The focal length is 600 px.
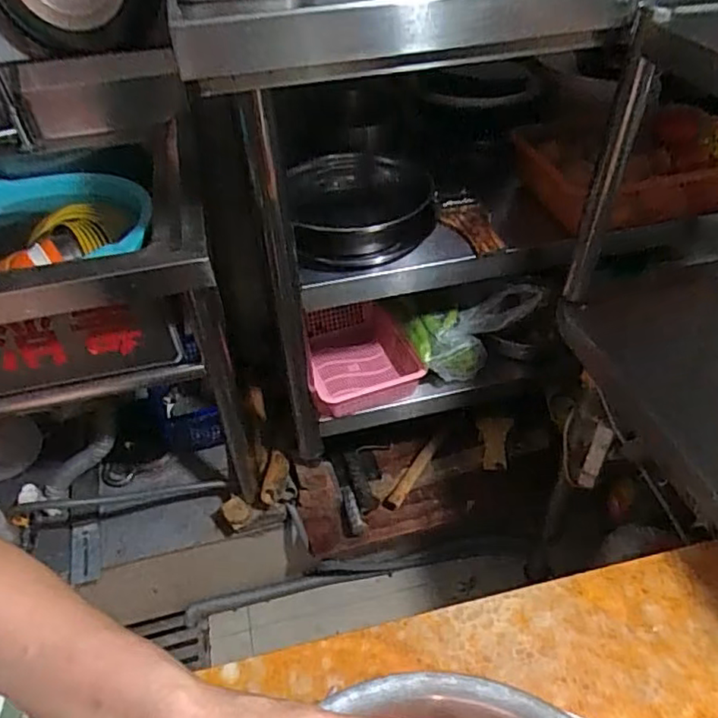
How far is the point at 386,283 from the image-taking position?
874mm

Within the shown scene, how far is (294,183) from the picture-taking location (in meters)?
0.95

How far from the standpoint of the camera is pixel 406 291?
88.8 cm

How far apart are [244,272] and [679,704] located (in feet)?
3.31

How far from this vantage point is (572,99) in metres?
1.01

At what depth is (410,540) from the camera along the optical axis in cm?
137.8

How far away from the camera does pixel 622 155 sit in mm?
720

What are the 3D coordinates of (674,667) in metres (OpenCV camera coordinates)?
(0.288, 0.282, 0.552)

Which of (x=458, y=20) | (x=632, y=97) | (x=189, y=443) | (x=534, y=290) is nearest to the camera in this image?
(x=458, y=20)

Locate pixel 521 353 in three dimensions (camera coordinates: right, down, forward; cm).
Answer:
(28.8, -1.0, 107.5)

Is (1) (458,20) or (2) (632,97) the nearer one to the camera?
(1) (458,20)

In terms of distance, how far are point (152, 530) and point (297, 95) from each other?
0.87m

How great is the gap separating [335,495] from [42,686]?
2.909ft

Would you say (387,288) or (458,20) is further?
(387,288)

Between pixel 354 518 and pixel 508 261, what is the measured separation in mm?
578

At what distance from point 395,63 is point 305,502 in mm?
811

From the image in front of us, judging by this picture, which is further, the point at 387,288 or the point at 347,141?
the point at 347,141

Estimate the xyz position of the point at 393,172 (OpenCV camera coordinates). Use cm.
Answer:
(5.5, -29.5, 95.8)

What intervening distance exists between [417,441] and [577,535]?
388 millimetres

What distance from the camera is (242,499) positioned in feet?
3.81

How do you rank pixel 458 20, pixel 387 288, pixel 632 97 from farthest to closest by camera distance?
pixel 387 288, pixel 632 97, pixel 458 20

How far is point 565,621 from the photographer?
0.59 meters

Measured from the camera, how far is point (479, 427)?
50.94 inches
